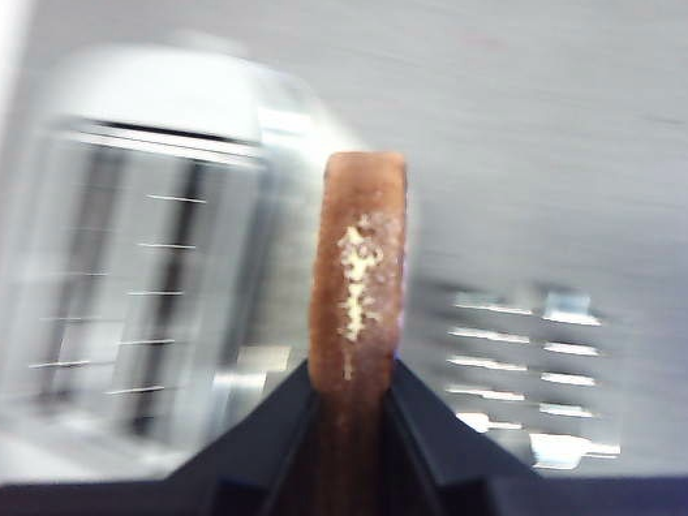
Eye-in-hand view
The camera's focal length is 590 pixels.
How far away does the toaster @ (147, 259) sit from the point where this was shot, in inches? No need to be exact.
11 inches.
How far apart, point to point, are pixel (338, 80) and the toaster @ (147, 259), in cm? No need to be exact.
25 centimetres.
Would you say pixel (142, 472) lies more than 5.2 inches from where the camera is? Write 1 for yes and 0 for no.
1
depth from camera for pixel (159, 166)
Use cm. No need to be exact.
29 centimetres.
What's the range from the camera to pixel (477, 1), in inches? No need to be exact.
17 inches.
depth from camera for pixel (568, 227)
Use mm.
383 millimetres.
